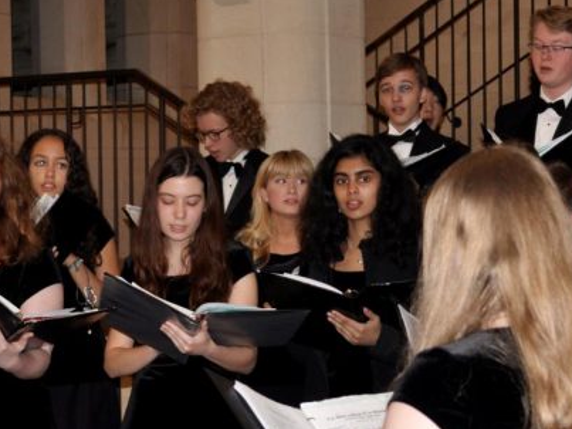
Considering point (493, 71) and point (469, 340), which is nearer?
point (469, 340)

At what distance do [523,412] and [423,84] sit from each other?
3.87 metres

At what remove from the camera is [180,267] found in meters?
3.95

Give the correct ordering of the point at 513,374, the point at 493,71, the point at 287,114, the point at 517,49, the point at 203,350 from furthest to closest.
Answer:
the point at 493,71 → the point at 517,49 → the point at 287,114 → the point at 203,350 → the point at 513,374

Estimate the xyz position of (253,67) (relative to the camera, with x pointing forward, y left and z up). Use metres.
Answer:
(7.17, 0.17, 0.77)

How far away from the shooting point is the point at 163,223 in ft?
12.9

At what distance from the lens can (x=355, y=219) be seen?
4.52m

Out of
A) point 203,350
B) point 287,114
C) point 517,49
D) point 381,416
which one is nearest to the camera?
point 381,416

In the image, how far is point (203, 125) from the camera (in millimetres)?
5614

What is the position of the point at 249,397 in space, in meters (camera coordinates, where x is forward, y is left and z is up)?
(2.30, 0.06, -0.31)

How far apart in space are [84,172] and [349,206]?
3.92 feet

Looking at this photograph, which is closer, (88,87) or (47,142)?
(47,142)

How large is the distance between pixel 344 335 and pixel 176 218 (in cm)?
61

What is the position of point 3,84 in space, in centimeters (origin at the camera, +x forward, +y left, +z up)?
(954, 198, 91)

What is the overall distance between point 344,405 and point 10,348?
1.29m

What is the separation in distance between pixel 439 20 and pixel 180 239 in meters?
8.53

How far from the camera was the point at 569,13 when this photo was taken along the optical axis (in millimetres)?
5112

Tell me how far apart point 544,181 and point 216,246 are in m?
2.03

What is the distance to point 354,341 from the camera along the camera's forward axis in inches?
158

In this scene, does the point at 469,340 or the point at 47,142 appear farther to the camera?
the point at 47,142

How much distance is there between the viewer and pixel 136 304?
3.33 metres

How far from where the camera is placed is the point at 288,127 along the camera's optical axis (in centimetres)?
714

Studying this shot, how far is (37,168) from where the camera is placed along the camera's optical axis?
16.7 ft
